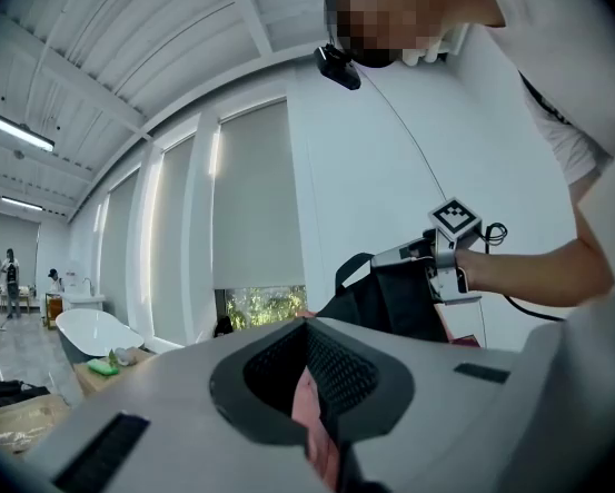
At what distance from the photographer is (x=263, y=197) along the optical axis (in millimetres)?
1178

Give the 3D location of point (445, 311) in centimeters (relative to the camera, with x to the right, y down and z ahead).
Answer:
(68.3, 33.3, 68.4)

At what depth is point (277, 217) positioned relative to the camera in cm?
113.8

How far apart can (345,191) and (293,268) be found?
1.885ft

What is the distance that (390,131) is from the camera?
83.6cm

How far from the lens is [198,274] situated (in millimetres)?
1083

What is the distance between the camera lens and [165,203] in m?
1.425

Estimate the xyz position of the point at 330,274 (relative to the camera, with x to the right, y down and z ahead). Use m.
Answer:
(0.118, 0.141, 0.842)

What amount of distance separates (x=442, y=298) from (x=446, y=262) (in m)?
0.055

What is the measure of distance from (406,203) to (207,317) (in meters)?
1.509

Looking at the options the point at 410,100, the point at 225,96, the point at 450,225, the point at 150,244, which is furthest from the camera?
the point at 150,244

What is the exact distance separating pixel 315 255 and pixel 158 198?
1.926 meters

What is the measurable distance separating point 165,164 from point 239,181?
131.2 centimetres

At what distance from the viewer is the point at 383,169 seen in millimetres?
831

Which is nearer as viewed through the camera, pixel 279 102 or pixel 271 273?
pixel 271 273

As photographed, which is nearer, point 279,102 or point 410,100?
point 410,100

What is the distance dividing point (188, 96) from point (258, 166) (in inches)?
46.73

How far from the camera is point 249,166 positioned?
1235 mm

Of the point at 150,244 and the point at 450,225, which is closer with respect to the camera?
the point at 450,225

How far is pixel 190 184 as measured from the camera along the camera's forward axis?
109.0cm

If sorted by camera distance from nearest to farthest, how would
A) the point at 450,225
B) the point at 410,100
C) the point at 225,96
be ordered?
1. the point at 450,225
2. the point at 410,100
3. the point at 225,96

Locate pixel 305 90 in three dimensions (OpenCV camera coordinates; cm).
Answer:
(-0.9, -121.6, 99.9)

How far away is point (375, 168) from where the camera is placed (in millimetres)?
841
